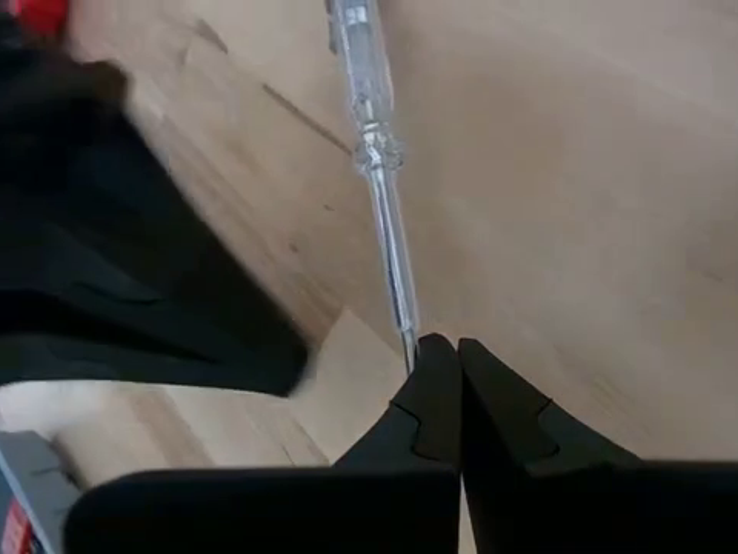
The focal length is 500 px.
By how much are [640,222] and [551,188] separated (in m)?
0.021

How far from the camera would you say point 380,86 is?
139 mm

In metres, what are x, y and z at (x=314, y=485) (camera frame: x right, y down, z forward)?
(-0.004, 0.015, 0.035)

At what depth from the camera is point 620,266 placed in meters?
0.104

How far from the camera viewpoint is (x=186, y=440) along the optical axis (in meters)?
0.203

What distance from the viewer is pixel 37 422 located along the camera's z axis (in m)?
0.293

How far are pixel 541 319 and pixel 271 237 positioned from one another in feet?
0.316

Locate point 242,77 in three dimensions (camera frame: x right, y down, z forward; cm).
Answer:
(-4.5, -7.1, 18.2)

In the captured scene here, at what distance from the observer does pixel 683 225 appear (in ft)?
0.315

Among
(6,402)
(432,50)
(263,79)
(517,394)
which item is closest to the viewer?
(517,394)

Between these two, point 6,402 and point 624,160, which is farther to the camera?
point 6,402

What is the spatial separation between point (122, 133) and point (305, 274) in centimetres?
6.6

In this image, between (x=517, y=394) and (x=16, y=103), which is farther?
(x=16, y=103)

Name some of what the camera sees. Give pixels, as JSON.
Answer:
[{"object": "shaft", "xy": [408, 327]}, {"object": "clear-handled screwdriver", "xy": [372, 146]}]

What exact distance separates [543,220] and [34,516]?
9.63 inches

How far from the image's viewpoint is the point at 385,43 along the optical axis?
143mm

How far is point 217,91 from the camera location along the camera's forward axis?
191mm

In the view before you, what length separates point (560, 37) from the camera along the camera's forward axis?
111mm
